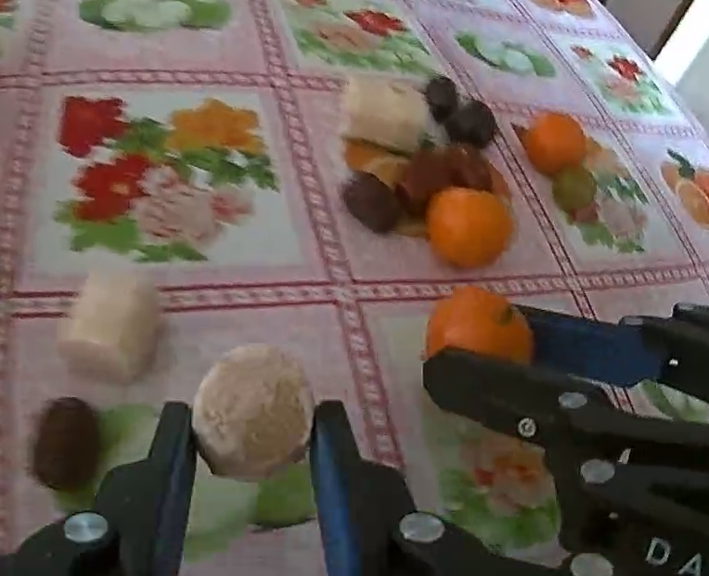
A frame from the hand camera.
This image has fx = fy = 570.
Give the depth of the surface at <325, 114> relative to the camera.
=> 266 millimetres
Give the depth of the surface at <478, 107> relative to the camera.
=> 277 millimetres
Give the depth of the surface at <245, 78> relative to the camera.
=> 262 millimetres
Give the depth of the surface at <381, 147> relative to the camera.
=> 266 millimetres
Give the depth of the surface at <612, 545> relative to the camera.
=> 90 millimetres
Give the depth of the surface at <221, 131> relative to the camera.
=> 237 millimetres
